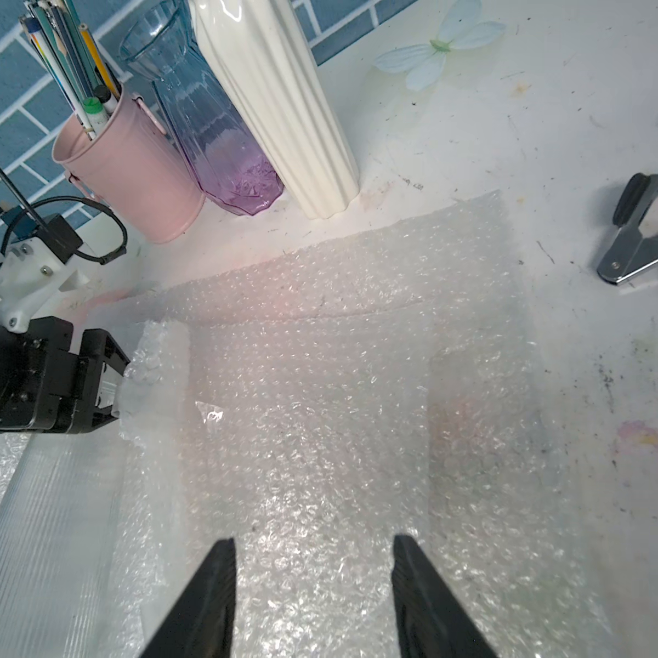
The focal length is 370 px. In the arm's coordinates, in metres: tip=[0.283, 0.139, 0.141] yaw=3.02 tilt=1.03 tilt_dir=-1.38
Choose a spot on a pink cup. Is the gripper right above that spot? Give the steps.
Pink cup: pixel (124, 176)
Where the gripper would land: (416, 552)
Offset right in the image ≈ -0.215 m
Offset up in the image ≈ 0.293 m
Image right, in the arm's axes = (cos(yaw), sin(yaw)) = (cos(3.02), sin(3.02)) = (-0.993, 0.121)
Image up, in the arm's axes = (-sin(yaw), cos(yaw)) = (-0.121, -0.993)
Move = offset right · image right + offset up · image up = -0.215 · (-0.993, 0.121) + 0.293 · (-0.121, -0.993) = (0.178, -0.317) m
New position = tip + move = (0.283, 0.139) + (0.178, -0.317) = (0.461, -0.178) m
Distance to move = √(0.178² + (-0.317)²) = 0.364 m
Lined up (within 0.02 m)? 0.364 ≥ 0.02, so no
